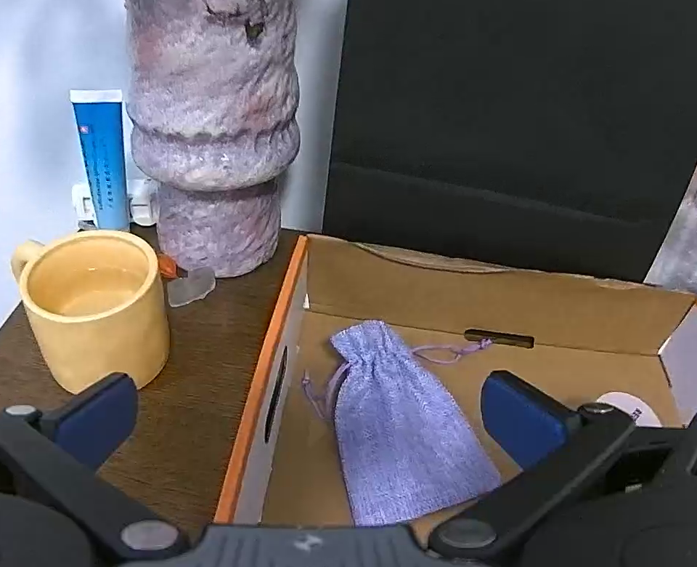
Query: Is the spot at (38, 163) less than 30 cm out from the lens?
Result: no
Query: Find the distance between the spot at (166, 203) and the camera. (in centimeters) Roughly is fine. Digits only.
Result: 42
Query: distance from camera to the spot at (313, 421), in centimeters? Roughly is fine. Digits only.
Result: 35
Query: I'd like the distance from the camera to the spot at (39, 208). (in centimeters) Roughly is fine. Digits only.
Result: 57
